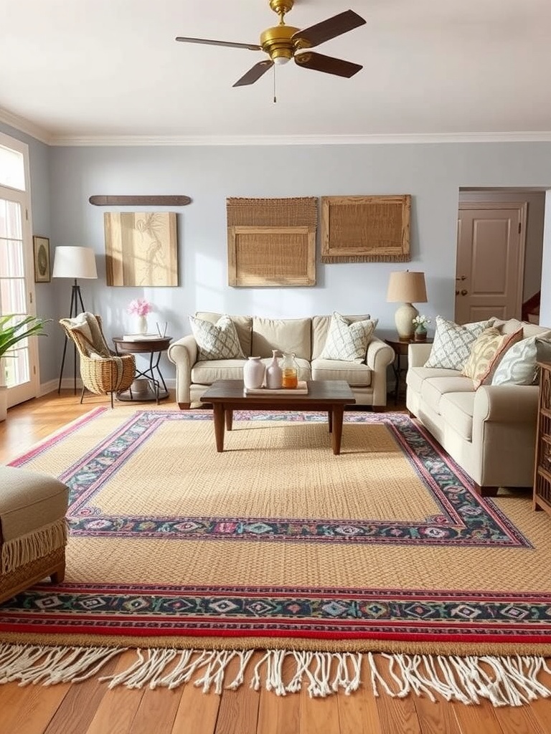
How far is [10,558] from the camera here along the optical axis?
208cm

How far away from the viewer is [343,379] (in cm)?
539

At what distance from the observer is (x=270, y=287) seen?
6367mm

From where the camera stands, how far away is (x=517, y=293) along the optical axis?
7.96 m

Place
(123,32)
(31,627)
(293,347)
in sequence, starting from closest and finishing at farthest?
1. (31,627)
2. (123,32)
3. (293,347)

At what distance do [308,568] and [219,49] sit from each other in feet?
10.3

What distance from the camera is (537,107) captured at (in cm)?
511

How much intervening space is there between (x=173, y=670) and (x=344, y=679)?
50 centimetres

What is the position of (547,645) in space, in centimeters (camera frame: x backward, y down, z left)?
(-194, 87, -85)

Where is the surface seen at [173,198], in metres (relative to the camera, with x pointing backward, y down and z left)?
(-6.25, -1.70, 1.04)

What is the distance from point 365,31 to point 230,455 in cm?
269

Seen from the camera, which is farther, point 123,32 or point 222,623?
point 123,32

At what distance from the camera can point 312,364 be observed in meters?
5.57

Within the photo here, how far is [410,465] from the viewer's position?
12.7 ft

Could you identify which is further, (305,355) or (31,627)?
(305,355)

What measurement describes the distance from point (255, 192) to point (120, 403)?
2.51 m

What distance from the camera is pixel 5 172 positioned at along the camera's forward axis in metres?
5.60

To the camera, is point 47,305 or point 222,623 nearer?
point 222,623

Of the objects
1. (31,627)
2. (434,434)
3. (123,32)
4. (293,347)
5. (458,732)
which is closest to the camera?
(458,732)

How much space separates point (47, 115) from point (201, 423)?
10.1ft

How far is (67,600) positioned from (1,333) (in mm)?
2580

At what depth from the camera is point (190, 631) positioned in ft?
6.57

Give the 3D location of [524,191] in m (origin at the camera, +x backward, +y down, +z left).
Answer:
(-6.35, -1.81, -2.56)
